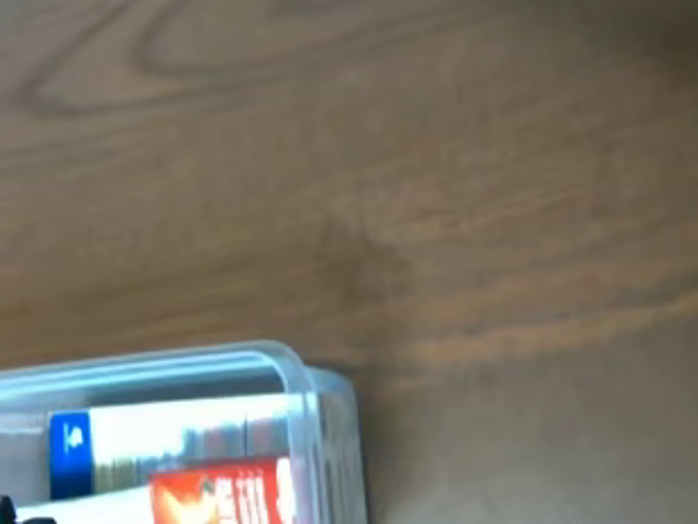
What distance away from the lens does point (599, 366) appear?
358 mm

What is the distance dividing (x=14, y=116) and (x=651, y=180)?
0.411 meters

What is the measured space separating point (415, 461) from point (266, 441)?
0.260ft

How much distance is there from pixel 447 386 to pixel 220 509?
12.9 cm

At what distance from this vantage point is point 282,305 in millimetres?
428

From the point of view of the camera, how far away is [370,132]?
42.6 centimetres

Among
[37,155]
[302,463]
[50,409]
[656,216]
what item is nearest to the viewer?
[302,463]

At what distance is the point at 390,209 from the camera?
41.4 centimetres

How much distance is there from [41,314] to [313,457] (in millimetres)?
251

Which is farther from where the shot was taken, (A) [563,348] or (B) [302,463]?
(A) [563,348]

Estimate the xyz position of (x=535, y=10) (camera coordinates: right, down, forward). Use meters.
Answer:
(0.103, -0.137, 0.402)

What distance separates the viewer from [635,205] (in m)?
0.365

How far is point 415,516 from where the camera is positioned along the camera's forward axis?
14.92 inches

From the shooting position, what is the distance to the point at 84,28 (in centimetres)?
51.4

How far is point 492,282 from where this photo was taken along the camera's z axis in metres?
0.385

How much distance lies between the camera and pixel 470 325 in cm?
38.6

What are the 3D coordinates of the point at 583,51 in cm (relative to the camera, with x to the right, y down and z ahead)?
(12.6, -11.2, 38.8)

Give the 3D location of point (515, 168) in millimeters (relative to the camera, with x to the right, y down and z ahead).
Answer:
(90, -49, 391)

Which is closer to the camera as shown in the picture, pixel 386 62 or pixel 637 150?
pixel 637 150

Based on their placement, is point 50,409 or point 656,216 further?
point 50,409

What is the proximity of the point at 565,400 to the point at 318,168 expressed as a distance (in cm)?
19.1

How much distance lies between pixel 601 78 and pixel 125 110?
0.964ft

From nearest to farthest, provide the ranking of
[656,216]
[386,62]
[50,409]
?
[656,216] < [386,62] < [50,409]
